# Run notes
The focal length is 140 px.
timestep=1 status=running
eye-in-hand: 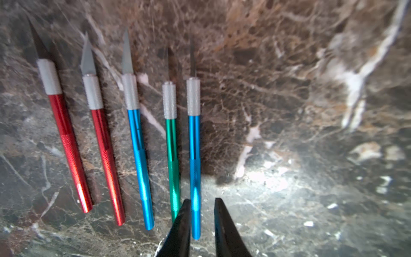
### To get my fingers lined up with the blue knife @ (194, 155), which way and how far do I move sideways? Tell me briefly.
0.005 meters to the left, more or less.

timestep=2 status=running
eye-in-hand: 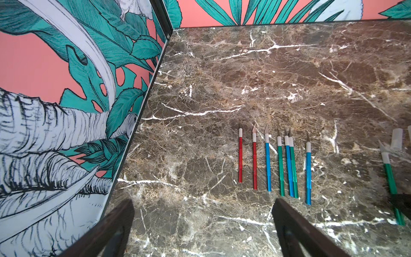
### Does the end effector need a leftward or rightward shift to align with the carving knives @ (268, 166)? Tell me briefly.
Right!

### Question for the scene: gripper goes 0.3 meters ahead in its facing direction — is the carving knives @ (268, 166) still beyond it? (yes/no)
No.

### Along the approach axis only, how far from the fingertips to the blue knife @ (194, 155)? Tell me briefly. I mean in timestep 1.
0.015 meters.

